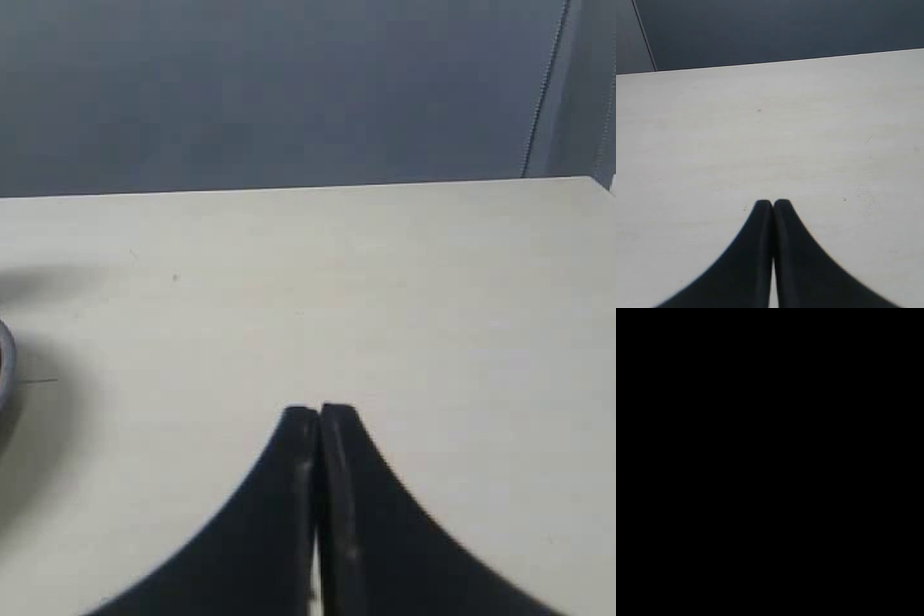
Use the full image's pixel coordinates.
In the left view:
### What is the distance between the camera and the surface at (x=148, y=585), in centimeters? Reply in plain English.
The z-distance from the camera to the surface at (x=148, y=585) is 6.5 centimeters.

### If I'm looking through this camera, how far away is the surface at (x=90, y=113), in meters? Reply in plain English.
From the lens, the surface at (x=90, y=113) is about 0.863 meters away.

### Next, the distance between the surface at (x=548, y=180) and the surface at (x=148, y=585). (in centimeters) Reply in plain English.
The distance from the surface at (x=548, y=180) to the surface at (x=148, y=585) is 70.7 centimeters.

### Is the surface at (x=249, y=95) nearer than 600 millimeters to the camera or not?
No.

